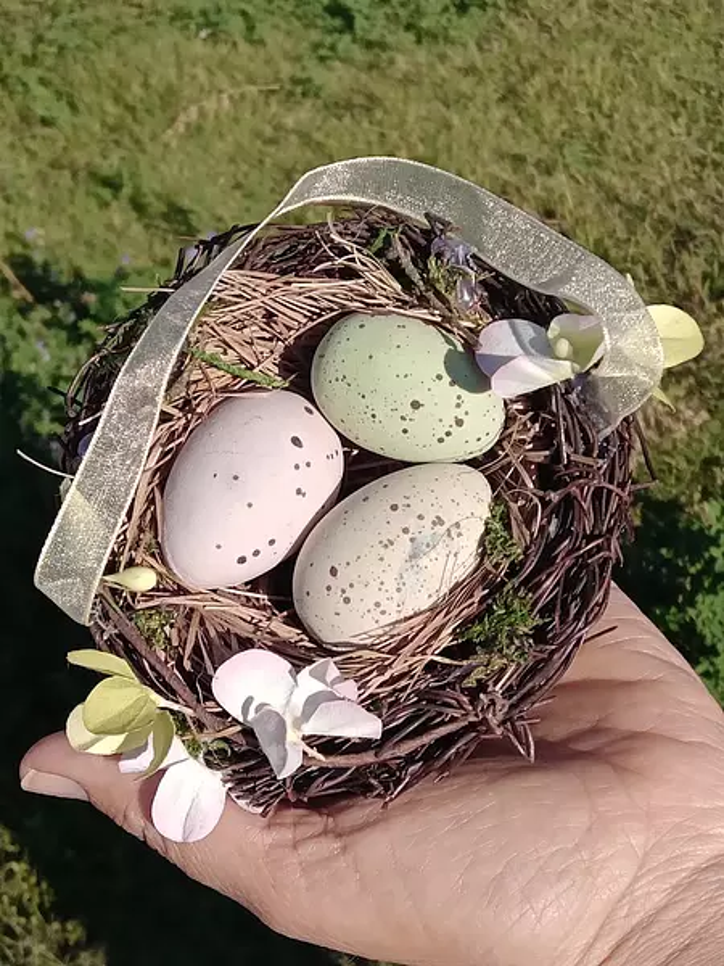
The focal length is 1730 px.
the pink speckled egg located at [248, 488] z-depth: 28.2 cm.
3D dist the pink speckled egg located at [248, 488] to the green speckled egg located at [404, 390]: 3.0 cm.
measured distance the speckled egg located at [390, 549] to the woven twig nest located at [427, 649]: 1.8 cm.
